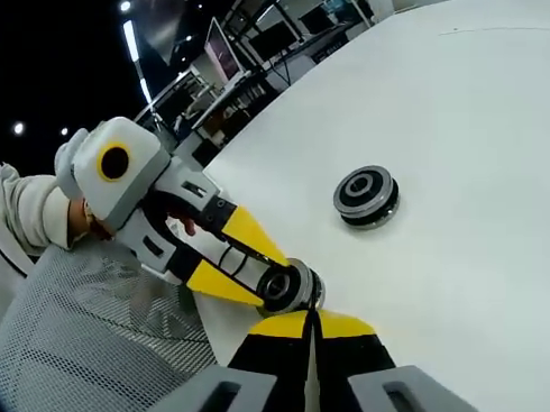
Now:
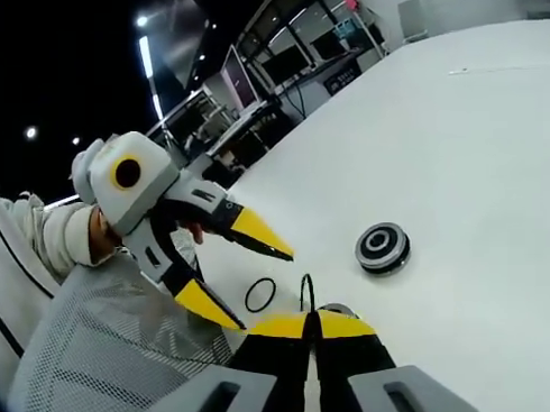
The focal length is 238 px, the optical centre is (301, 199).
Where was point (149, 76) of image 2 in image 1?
[135, 60]
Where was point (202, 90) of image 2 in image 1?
[190, 71]
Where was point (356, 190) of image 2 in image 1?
[338, 143]
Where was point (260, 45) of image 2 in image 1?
[248, 23]
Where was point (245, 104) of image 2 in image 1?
[229, 77]
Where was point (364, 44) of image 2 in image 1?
[353, 18]
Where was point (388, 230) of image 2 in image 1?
[372, 173]
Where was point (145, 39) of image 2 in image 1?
[129, 23]
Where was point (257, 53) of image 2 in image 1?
[245, 31]
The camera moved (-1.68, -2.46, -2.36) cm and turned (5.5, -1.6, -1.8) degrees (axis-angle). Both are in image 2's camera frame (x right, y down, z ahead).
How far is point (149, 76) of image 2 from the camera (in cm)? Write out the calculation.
Match in image 1: (135, 60)
Lens distortion: too large to triangulate
Estimated depth: about 292.0 cm
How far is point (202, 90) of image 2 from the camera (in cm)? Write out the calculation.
Match in image 1: (190, 71)
Lens distortion: too large to triangulate
Estimated depth: about 492.0 cm
